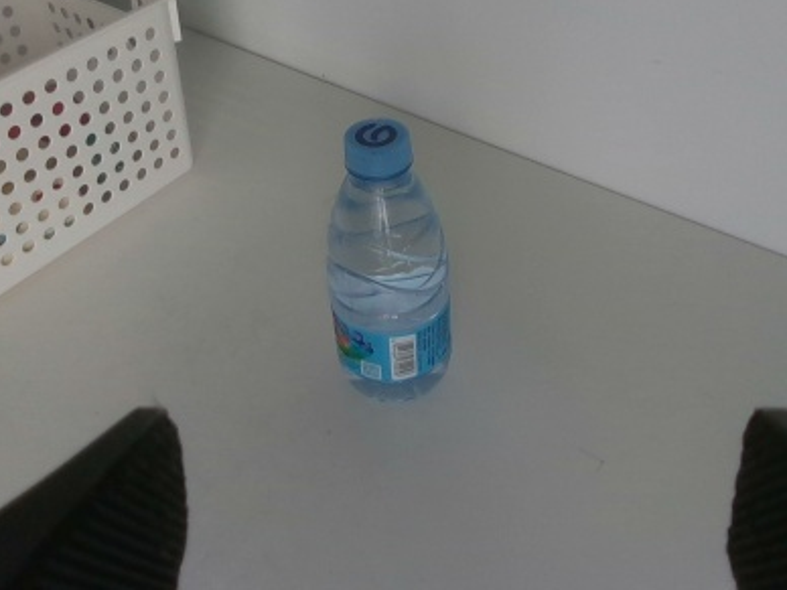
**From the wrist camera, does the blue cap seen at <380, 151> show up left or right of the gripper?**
left

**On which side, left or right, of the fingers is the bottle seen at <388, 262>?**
left

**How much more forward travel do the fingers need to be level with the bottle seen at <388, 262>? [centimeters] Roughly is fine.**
31 cm

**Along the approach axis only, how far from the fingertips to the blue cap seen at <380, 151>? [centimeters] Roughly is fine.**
30 cm

